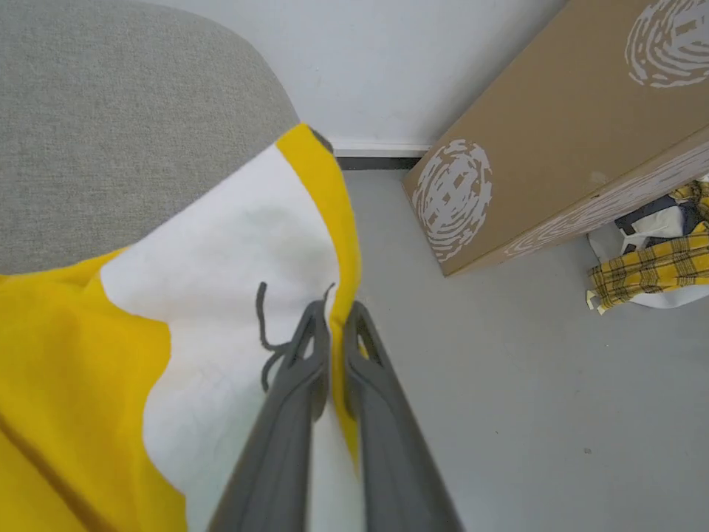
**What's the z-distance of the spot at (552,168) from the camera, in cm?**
55.0

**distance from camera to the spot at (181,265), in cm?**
10.5

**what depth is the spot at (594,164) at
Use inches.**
19.8

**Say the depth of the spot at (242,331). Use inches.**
4.3

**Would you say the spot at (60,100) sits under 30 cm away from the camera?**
yes

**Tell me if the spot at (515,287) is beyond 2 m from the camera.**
no

